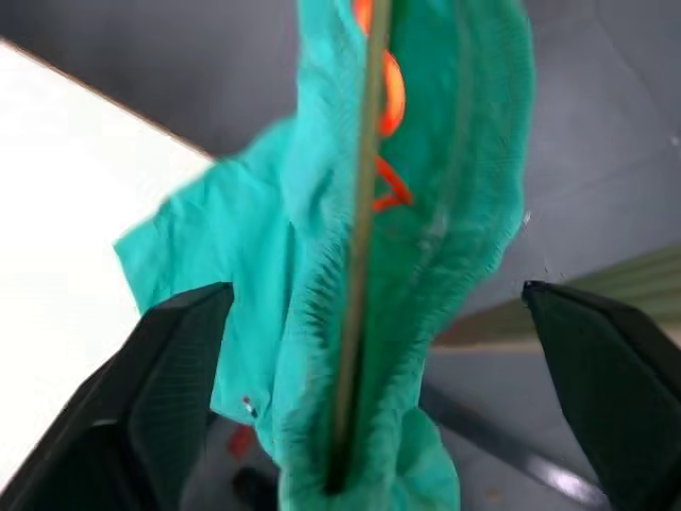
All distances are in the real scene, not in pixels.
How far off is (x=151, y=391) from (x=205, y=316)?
0.94 inches

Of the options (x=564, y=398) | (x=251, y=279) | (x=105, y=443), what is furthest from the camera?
(x=251, y=279)

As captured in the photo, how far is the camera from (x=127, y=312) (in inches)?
10.54

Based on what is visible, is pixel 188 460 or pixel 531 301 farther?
pixel 531 301

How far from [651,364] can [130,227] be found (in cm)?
28.6

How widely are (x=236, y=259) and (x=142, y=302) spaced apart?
75 millimetres

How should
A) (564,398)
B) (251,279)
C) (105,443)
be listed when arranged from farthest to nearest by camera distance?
1. (251,279)
2. (564,398)
3. (105,443)

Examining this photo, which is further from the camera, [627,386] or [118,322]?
[118,322]

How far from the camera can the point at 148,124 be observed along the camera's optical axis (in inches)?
11.41

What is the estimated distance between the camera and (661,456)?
0.066 meters

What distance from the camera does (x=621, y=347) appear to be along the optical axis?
7.2 centimetres

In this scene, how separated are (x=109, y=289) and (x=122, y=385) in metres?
0.239

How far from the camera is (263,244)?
24.8 cm

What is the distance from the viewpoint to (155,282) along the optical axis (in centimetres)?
27.0

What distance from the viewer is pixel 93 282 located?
273 millimetres

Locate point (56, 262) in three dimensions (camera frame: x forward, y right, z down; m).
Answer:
(0.278, -0.187, 0.004)

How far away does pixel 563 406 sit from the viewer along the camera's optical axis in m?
0.092

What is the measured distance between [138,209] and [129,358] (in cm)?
24.0

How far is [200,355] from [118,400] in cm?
2.2

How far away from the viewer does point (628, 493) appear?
71 millimetres

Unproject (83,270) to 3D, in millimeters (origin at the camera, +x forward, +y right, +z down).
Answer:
(275, -167, 10)

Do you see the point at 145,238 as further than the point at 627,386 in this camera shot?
Yes

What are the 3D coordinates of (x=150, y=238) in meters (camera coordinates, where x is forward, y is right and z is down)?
(0.270, -0.120, -0.011)
